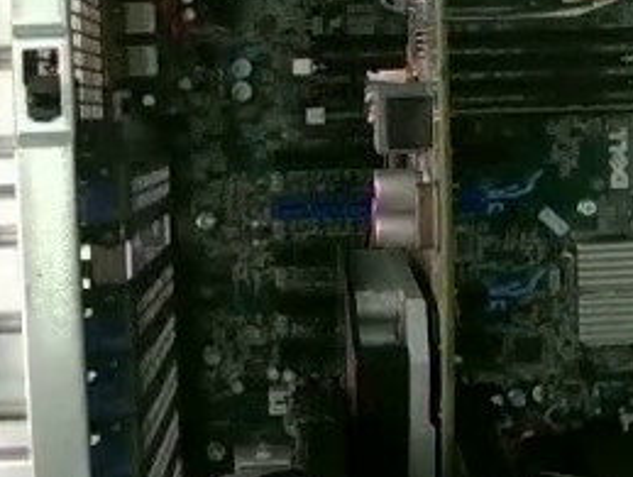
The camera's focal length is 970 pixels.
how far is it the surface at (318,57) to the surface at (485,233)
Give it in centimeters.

10.5 centimeters

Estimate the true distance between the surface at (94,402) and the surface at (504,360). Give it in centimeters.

19.2 centimeters

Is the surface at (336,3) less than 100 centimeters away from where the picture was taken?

Yes

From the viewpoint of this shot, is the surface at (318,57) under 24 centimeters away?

No

